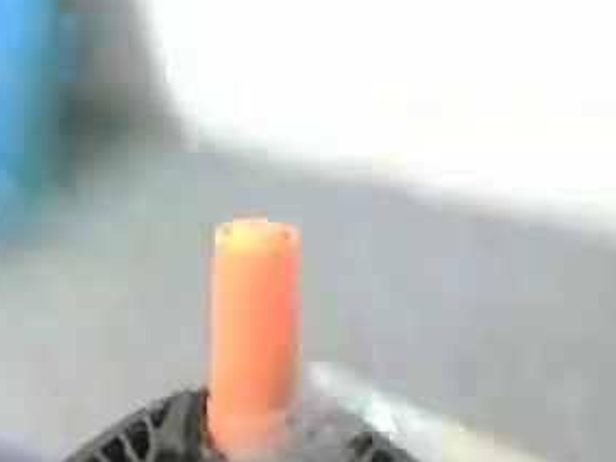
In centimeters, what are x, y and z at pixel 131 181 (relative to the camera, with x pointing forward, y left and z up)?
(67.9, 12.1, 3.4)

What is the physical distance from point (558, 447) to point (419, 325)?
106 millimetres

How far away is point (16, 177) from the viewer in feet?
2.116

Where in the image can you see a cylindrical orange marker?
(255,306)

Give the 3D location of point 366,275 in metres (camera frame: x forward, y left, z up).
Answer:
(0.559, -0.034, -0.026)

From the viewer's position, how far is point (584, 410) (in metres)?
0.456

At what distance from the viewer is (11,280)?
0.616 m

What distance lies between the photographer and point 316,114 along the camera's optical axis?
62.6 centimetres

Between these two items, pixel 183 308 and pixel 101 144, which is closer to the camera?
pixel 183 308

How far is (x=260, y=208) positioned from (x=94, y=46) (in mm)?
182

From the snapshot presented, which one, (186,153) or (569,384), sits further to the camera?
(186,153)

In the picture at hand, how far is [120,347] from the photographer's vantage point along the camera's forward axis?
1.799 feet

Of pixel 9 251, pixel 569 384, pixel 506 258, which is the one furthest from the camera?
pixel 9 251

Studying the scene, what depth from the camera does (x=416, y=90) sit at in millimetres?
573

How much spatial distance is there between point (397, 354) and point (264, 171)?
7.98 inches

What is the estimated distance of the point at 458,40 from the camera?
1.768ft

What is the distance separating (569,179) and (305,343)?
6.91 inches

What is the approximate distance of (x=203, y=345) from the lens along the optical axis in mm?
538
